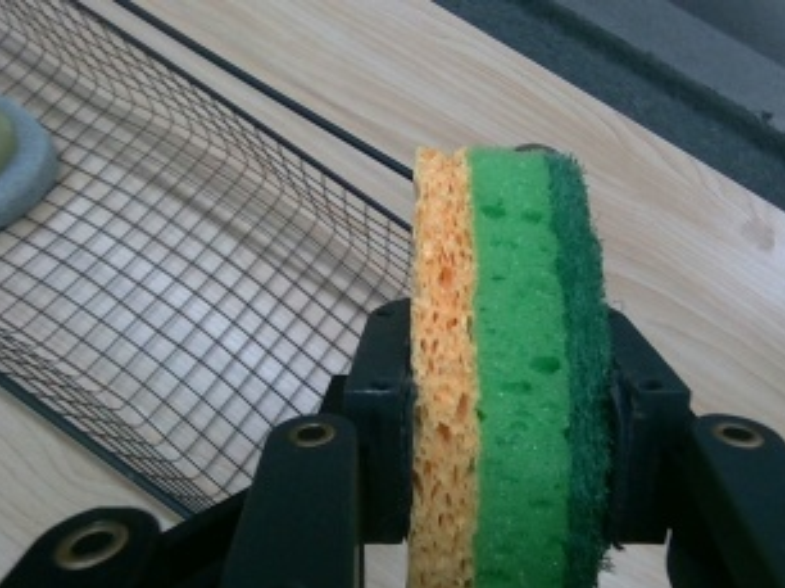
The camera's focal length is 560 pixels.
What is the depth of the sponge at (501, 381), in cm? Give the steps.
Physical span: about 2.7 cm
Edge pixels: (417, 380), (606, 383)
Span in the image = sqrt((606 - 417)^2 + (383 - 380)^2) = 189 px
Distance from the camera = focal length * physical span / span in the image = 560 * 2.7 / 189 = 8.0 cm
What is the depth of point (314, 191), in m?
0.33
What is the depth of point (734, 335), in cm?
34.1
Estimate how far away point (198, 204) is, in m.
0.32
